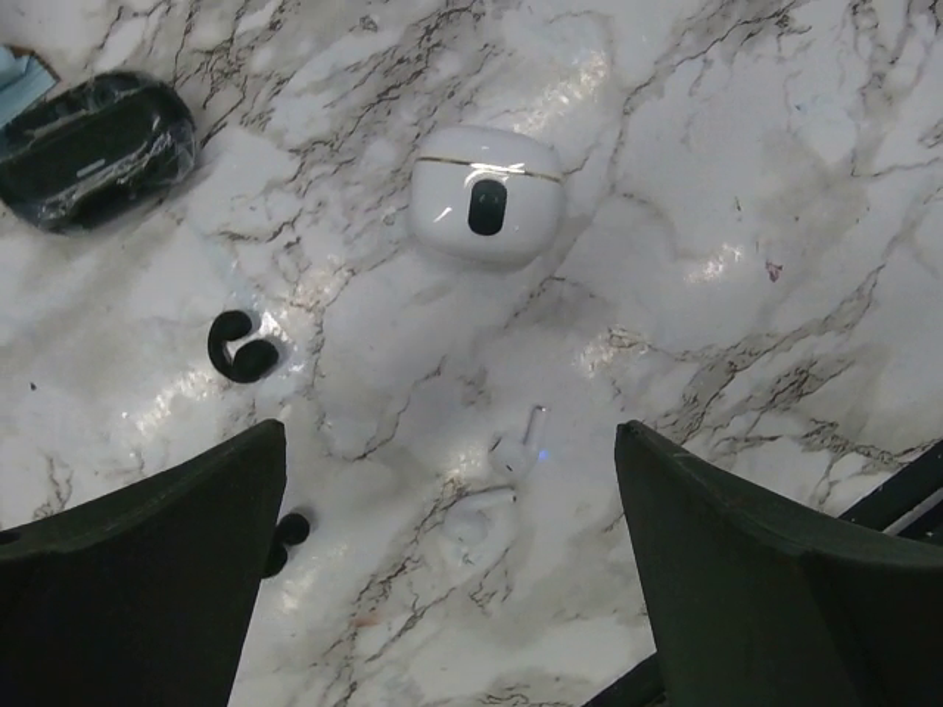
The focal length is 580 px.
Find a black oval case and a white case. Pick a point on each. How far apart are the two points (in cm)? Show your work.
Black oval case: pixel (90, 148), depth ≈ 18.1 cm
White case: pixel (486, 206), depth ≈ 19.6 cm
Gap across the image ≈ 12.7 cm
Depth gap = 19.6 - 18.1 = 1.5 cm
Distance = √(gap across the image² + depth gap²) = √(12.7² + 1.5²) = 12.8 cm
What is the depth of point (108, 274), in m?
0.21
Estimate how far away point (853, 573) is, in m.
0.06
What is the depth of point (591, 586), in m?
0.24
